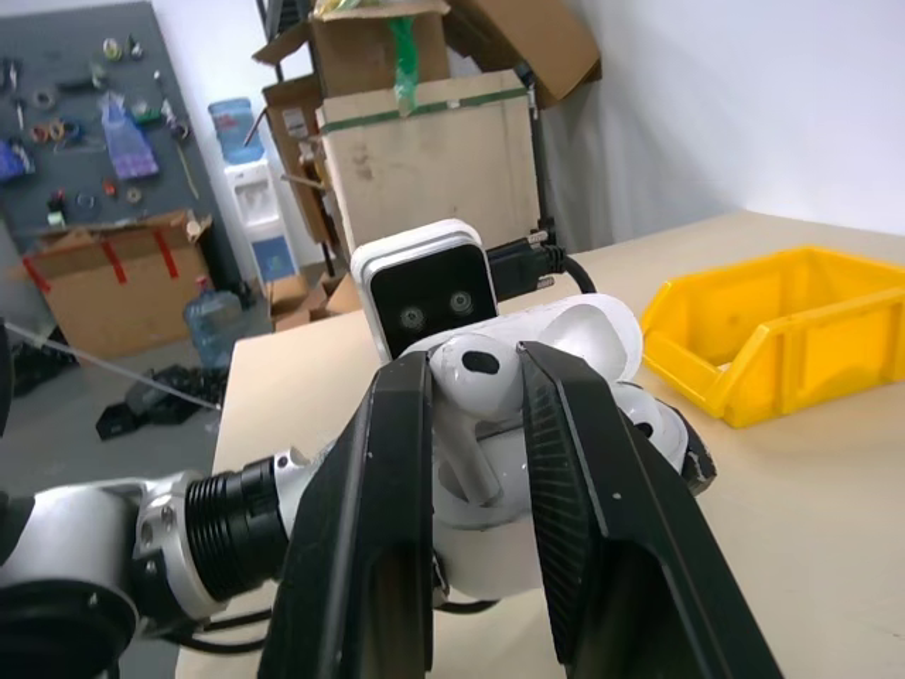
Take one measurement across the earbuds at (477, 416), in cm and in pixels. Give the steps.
Physical span ~ 3.3 cm
Edge pixels: (473, 333), (482, 506)
Apparent span = sqrt((482 - 473)**2 + (506 - 333)**2) = 173 px
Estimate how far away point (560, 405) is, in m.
0.073
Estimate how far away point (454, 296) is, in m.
0.186
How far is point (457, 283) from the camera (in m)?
0.185
